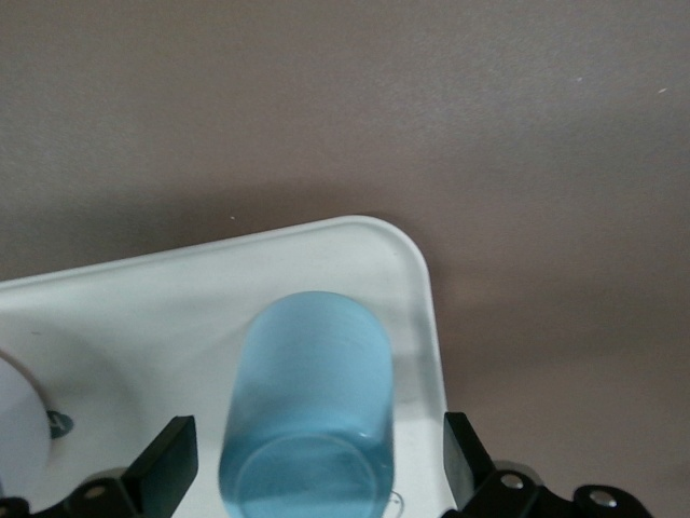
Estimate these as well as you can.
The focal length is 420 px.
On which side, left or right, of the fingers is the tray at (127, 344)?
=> left
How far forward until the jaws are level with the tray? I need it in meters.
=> 0.039 m
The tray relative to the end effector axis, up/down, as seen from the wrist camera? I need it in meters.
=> 0.019 m up
